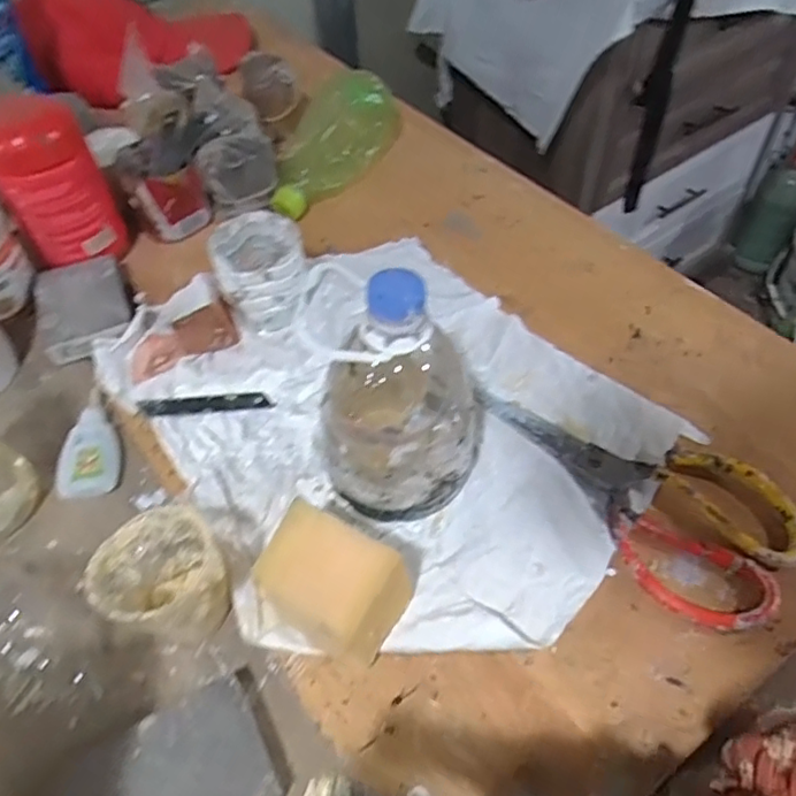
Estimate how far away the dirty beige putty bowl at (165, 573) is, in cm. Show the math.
Endpoints: (82, 580), (229, 580)
Physical size: about 8.6 cm
Size in pixels = 229 - 82 = 147 px
Focal length: about 660 px
Depth = focal length * physical size / size in pixels = 660 * 8.6 / 147 = 38.6 cm
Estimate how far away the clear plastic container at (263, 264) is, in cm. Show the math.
Endpoints: (257, 210), (257, 332)
Physical size: about 10.1 cm
Size in pixels = 332 - 210 = 122 px
Depth = focal length * physical size / size in pixels = 660 * 10.1 / 122 = 54.6 cm
